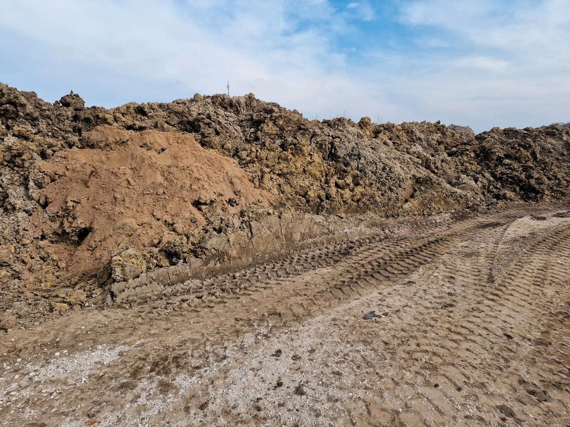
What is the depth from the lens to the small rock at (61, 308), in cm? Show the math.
Edge pixels: (49, 306), (70, 308)
Physical size across the view ~ 32.3 cm
Apparent size = sqrt((70 - 49)**2 + (308 - 306)**2) = 21 px
Focal length ~ 290 px
Distance from the camera = focal length * physical size / apparent size = 290 * 32.3 / 21 = 446.0 cm
